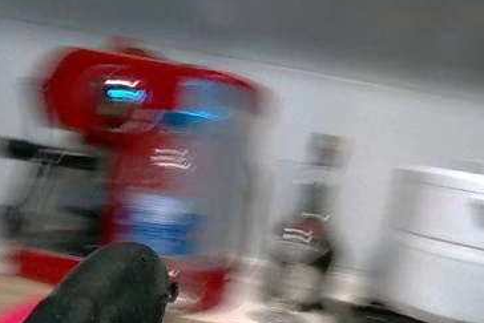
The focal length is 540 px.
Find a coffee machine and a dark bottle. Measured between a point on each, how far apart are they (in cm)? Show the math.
Coffee machine: at (154, 173), depth ≈ 42.7 cm
Dark bottle: at (302, 247), depth ≈ 65.4 cm
Difference across the image ≈ 13.7 cm
Depth difference = 65.4 − 42.7 = 22.7 cm
Total distance = √(difference across the image² + depth difference²) = √(13.7² + 22.7²) = 26.5 cm
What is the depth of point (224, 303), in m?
0.667
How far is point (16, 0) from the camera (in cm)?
81.1
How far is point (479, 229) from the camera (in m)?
0.557
